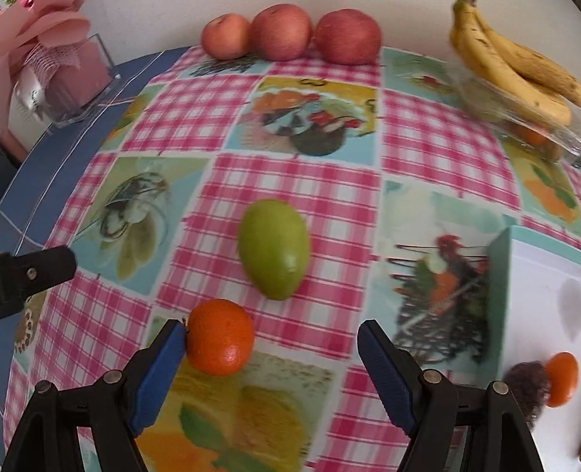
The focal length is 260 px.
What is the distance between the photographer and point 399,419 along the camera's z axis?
0.210 feet

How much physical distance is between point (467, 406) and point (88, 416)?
0.117 meters

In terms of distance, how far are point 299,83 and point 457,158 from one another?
0.162 m

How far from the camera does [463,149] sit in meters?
0.178

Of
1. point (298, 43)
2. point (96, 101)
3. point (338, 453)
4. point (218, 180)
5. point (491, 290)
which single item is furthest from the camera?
point (96, 101)

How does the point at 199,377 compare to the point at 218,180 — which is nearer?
the point at 199,377

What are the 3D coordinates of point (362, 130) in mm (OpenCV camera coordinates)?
(58, -84, 193)

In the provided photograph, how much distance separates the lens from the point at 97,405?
0.047 metres

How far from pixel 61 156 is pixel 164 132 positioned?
19.9cm

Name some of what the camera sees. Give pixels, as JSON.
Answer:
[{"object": "tray", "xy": [503, 285]}]

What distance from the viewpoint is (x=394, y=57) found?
26.2 centimetres

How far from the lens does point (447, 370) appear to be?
0.116 metres

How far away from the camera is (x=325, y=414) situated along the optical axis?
11.4 centimetres

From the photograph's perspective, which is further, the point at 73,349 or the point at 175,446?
the point at 73,349

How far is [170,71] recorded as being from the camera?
292mm

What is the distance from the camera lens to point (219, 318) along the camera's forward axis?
0.114 m

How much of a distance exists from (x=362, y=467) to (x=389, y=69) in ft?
1.182

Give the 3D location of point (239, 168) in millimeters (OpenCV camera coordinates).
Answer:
(-37, -50, 188)
